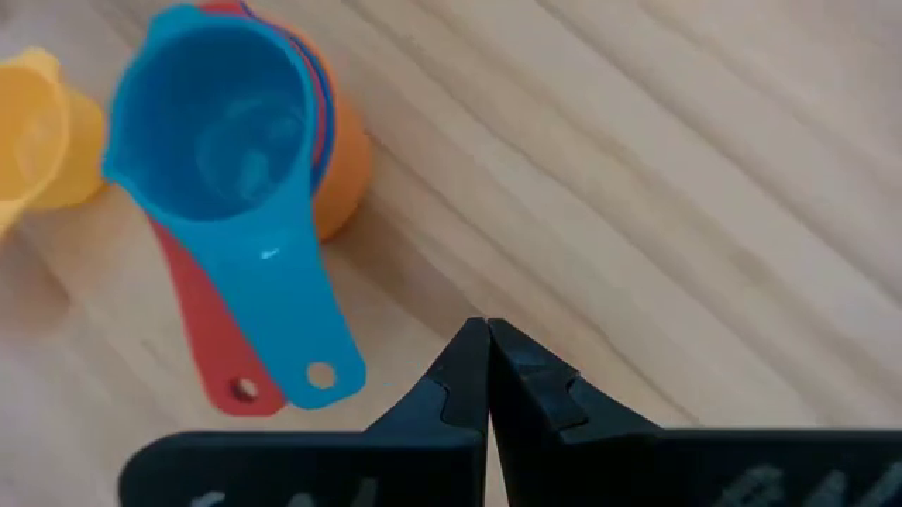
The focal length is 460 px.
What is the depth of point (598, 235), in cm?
19.4
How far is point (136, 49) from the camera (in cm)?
23.5
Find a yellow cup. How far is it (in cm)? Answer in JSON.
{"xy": [51, 119], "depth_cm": 21.5}
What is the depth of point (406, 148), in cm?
21.0
